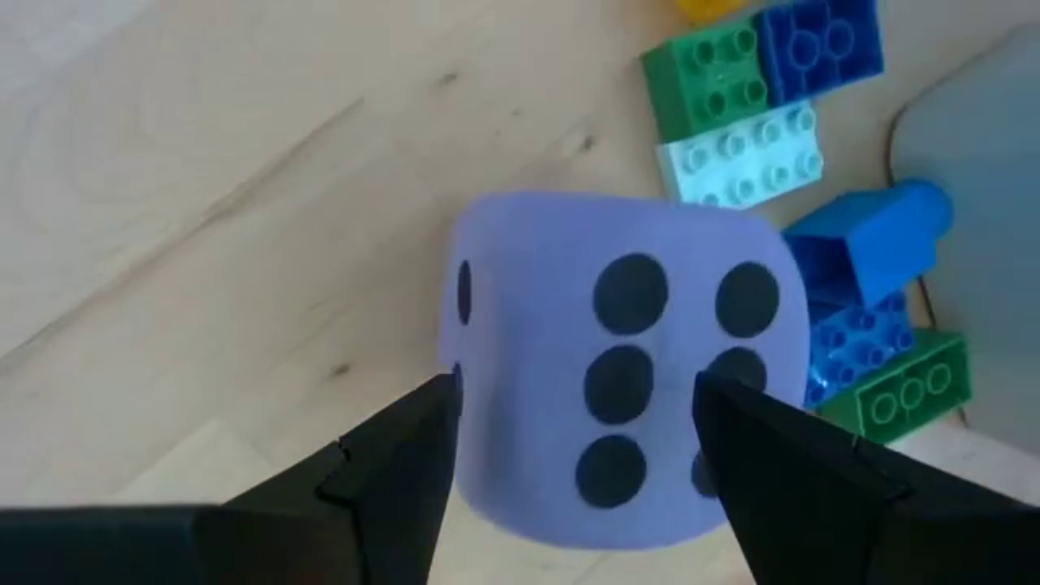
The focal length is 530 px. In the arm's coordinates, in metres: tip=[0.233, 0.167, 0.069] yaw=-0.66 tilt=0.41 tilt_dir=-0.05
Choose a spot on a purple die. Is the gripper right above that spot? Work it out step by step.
Purple die: pixel (626, 382)
Spot straight below the gripper: (572, 389)
Gap right in the image: about 0.008 m
Gap up in the image: about 0.003 m
Image right, in the arm's axes = (cos(yaw), sin(yaw)) = (cos(-0.66), sin(-0.66)) = (0.790, -0.613)
Image up, in the arm's axes = (-sin(yaw), cos(yaw)) = (0.613, 0.790)
Move = gap right * image right + gap up * image up = 0.008 * (0.790, -0.613) + 0.003 * (0.613, 0.790) = (0.008, -0.003) m
Goal = tip + move = (0.233, 0.167) + (0.008, -0.003) = (0.241, 0.164) m
Length of the move = sqrt(0.008^2 + (-0.003)^2) = 0.009 m
Lined up (within 0.02 m)? 0.009 < 0.02, so yes
